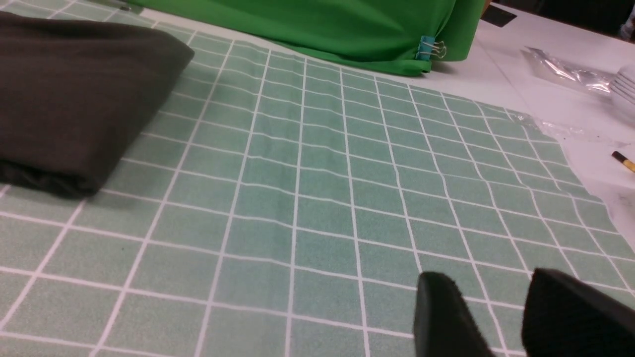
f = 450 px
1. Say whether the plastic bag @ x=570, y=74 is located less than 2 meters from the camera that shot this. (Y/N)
Y
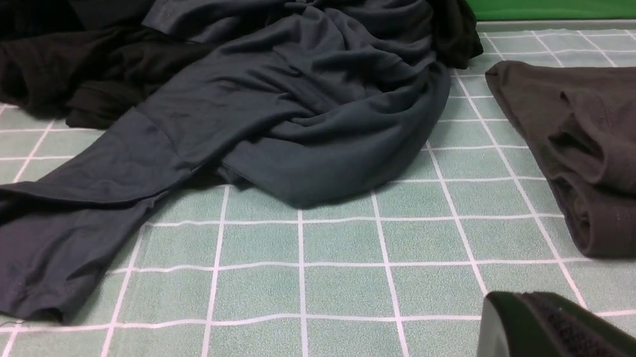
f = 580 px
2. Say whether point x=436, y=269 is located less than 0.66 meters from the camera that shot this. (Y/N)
Y
